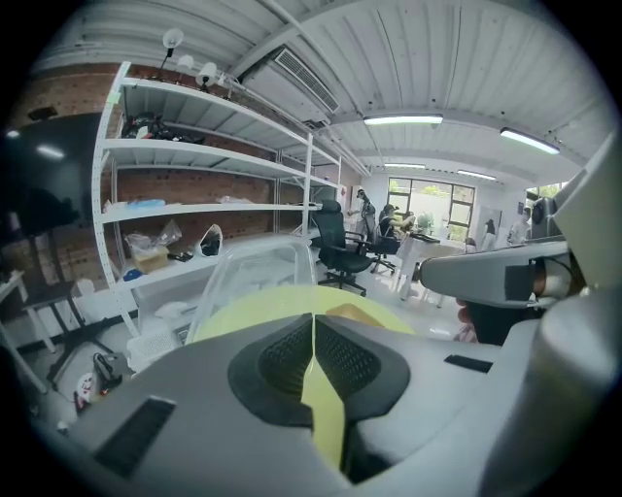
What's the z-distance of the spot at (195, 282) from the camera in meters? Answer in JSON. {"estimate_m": 1.40}
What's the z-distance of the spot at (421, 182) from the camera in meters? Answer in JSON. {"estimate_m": 4.73}
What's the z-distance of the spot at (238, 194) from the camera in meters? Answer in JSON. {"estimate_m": 1.75}
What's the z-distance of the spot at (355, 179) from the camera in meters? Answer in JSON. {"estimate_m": 5.21}
